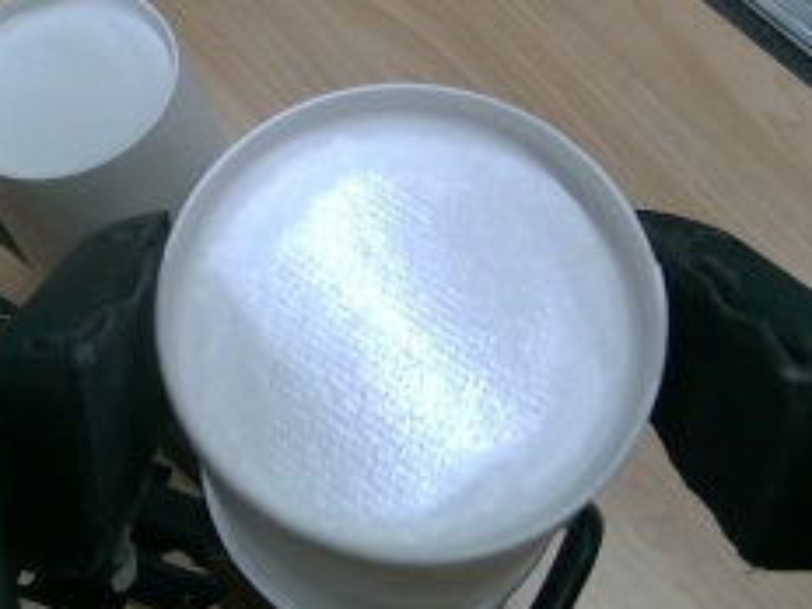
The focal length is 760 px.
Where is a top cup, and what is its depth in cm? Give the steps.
Pixel: (386, 239)
Opposite edges: (201, 183), (580, 510)
Size in the image = √((580 - 201)² + (510 - 183)²) = 501 px
Real size ≈ 5.1 cm
Distance from the camera = focal length × real size / size in the image = 760 × 5.1 / 501 = 7.7 cm
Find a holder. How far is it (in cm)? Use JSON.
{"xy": [61, 96], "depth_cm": 17.1}
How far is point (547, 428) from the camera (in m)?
0.075
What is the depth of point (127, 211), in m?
0.174
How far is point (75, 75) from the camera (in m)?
0.174
